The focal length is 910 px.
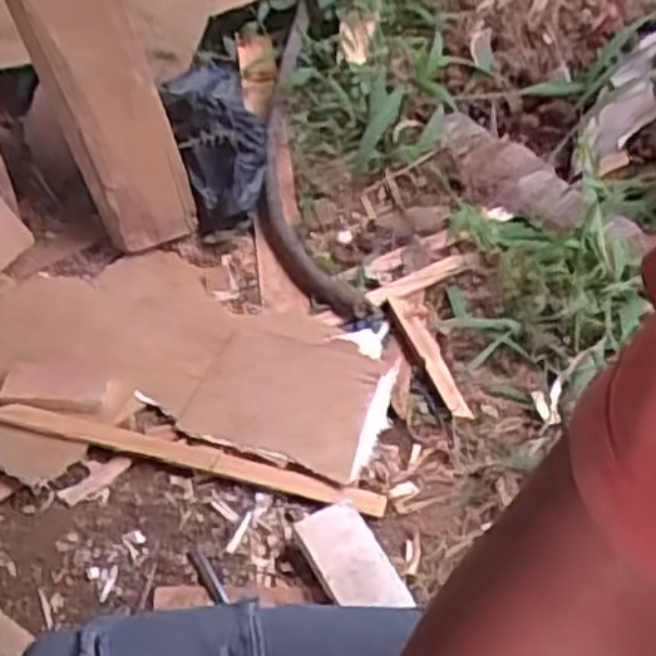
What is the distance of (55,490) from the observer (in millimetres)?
874

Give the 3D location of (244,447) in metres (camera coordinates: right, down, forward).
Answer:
(-0.084, 0.120, 0.908)

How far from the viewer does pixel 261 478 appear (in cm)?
87.7

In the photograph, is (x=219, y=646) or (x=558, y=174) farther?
(x=558, y=174)

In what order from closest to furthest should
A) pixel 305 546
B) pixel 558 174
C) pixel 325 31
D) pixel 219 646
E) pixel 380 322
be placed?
pixel 219 646
pixel 305 546
pixel 380 322
pixel 558 174
pixel 325 31

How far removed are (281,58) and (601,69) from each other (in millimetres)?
451

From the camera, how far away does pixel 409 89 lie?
4.306 feet

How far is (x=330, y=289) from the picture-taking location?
1.082 metres

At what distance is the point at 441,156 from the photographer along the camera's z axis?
1235 millimetres

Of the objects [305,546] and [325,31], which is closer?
[305,546]

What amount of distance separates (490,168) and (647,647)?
958mm

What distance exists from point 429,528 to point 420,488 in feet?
0.142

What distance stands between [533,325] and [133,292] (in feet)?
1.487

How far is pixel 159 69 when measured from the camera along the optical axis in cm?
125.2

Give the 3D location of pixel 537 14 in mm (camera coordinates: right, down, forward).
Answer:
(322, -483, 1449)

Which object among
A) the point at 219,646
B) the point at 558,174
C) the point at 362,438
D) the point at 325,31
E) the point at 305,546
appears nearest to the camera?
the point at 219,646

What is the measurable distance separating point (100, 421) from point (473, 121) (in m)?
0.706

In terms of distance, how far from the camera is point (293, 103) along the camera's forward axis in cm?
125.7

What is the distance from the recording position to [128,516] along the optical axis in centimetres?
85.6

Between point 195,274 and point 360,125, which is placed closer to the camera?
point 195,274

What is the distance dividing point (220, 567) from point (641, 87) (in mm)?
850

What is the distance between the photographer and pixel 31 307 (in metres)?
1.056

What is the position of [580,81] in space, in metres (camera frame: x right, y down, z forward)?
(0.352, -0.344, 1.309)
